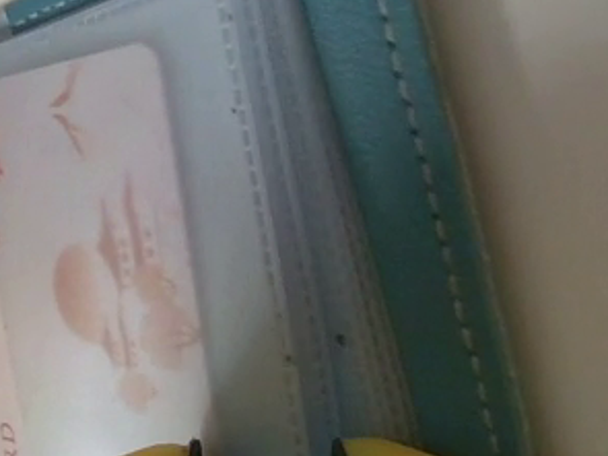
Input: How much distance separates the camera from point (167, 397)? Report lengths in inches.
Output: 4.1 in, roughly.
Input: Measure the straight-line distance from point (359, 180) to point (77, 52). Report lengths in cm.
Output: Roughly 3.9 cm.
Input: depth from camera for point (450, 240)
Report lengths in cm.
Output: Around 9.0 cm.
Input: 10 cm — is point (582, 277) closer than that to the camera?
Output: yes
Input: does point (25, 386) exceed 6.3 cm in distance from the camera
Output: yes
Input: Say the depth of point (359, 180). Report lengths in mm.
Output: Around 93 mm.
